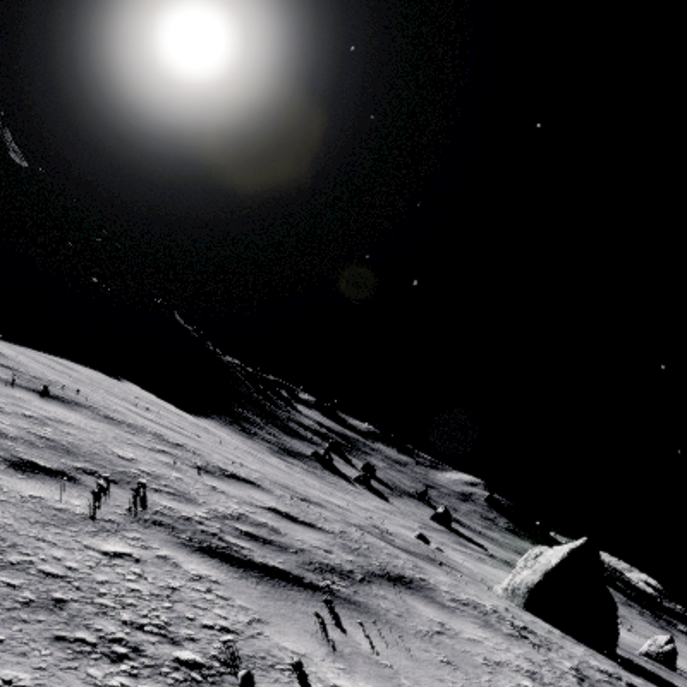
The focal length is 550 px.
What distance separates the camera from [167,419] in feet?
35.0

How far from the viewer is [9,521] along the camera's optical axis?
91.8 inches

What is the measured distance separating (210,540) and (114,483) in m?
0.79

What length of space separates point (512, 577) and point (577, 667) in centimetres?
322

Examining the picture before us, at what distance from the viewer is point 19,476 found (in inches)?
118

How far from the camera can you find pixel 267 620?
239cm

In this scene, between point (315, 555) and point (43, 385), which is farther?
point (43, 385)

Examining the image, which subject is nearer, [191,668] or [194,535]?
[191,668]

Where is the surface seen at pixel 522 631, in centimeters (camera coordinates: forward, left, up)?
(464, -160, -254)

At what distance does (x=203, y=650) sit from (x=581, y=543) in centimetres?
651

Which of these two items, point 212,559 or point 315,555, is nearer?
point 212,559

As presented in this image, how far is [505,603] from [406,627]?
3.88m

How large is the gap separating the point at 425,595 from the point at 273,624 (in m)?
2.36

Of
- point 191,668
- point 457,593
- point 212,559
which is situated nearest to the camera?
point 191,668

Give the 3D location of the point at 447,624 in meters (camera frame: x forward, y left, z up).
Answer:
(3.71, -0.74, -1.95)

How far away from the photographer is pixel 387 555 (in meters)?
5.32

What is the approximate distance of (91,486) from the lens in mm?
3379

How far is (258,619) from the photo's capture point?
2.37 metres

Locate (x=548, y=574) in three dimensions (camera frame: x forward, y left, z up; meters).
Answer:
(6.91, -2.72, -3.05)

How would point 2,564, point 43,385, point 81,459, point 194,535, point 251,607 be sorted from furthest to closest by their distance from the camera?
point 43,385, point 81,459, point 194,535, point 251,607, point 2,564

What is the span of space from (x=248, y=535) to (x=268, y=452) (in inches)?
1205

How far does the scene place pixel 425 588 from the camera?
4618mm

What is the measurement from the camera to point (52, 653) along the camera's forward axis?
5.13ft
